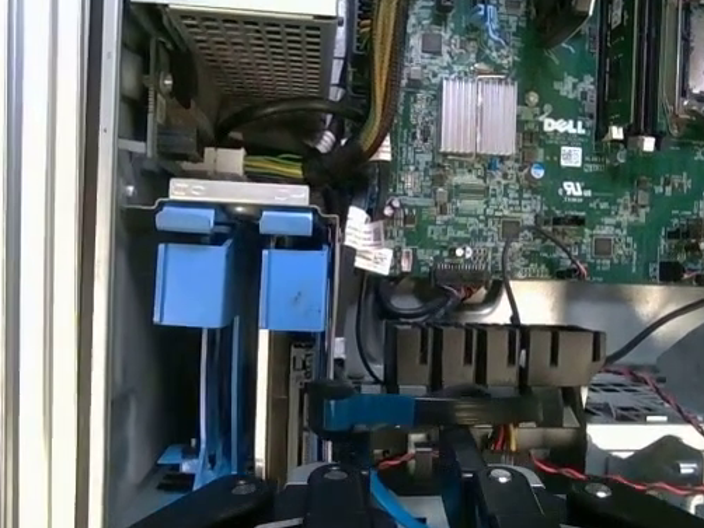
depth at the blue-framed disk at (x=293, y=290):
7.1 inches
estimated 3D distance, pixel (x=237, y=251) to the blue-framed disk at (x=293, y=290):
1.1 inches
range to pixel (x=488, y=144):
12.3 inches
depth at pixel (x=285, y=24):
6.9 inches
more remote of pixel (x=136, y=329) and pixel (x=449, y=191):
pixel (x=449, y=191)
